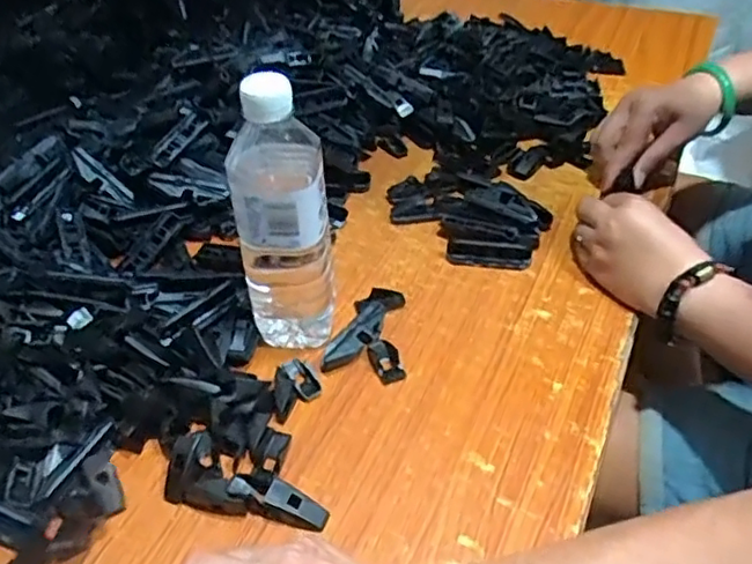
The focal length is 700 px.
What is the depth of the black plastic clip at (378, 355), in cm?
53.5
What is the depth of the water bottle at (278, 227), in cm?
49.9
